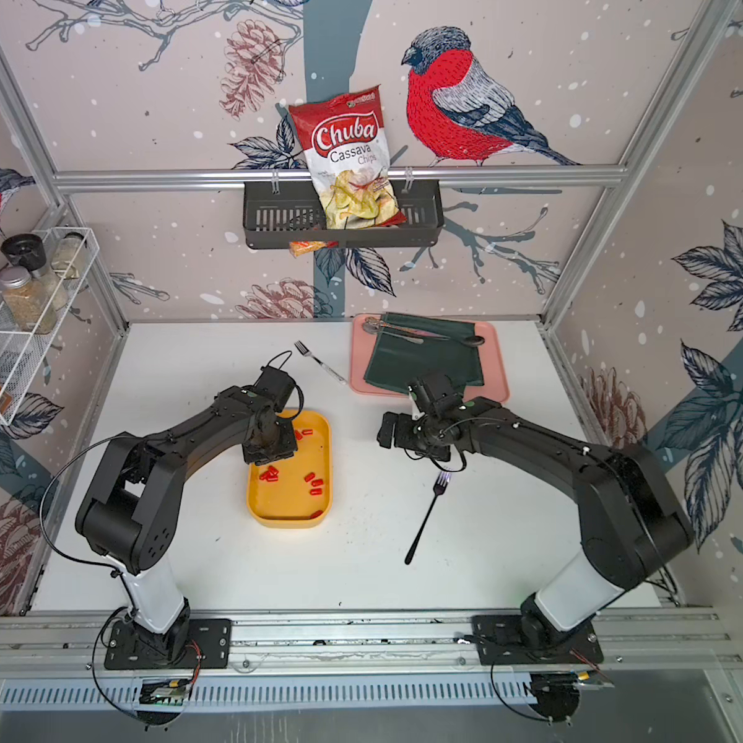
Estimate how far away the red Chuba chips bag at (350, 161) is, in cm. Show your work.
Physical size ≈ 24.9 cm
Edge pixels: (334, 94), (366, 228)
Apparent size = √((366 - 334)² + (228 - 94)²) = 138 px
Focal length ≈ 450 px
Distance from the camera = focal length · physical size / apparent size = 450 · 24.9 / 138 = 81.2 cm
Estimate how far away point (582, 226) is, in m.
1.08
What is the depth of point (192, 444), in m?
0.54
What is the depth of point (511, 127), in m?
0.91
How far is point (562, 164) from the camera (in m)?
0.96
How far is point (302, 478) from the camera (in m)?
0.94
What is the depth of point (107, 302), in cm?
119.9
